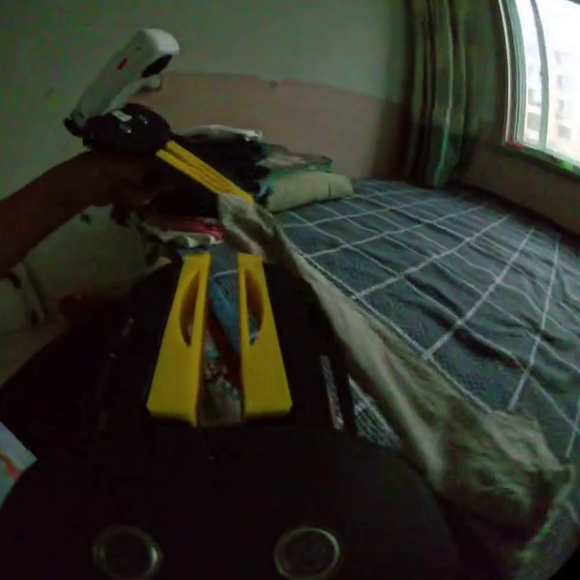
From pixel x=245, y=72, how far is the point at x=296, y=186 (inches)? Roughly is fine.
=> Estimated: 24 inches.
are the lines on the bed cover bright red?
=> no, the lines on the bed cover are white or pale grey.
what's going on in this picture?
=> a dim bedroom seen from a gripper's camera, with a bed by a window, a pile of folded fabric, a long beige cloth and someone's arm by a second yellow-fingered gripper on the left.
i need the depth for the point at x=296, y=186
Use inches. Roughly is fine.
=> It's 37 inches away.
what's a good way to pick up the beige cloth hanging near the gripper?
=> pinch a fold of it firmly between the jaws and lift slowly so it doesn't snag or drag.
